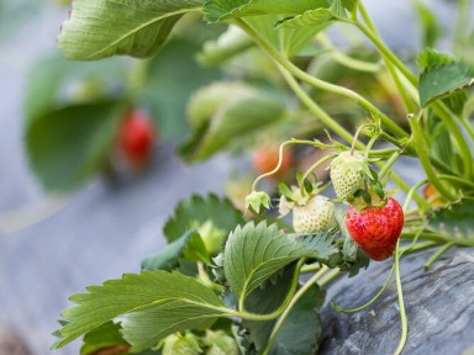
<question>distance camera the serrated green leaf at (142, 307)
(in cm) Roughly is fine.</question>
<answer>Maybe 70 centimetres.</answer>
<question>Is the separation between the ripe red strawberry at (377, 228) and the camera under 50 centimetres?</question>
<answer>No</answer>
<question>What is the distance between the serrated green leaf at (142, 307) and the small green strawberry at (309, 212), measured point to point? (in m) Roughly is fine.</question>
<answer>Around 0.09 metres.</answer>
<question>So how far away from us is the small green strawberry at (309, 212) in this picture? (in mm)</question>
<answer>It's about 733 millimetres away.</answer>
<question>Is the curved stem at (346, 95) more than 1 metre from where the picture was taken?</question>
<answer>No</answer>
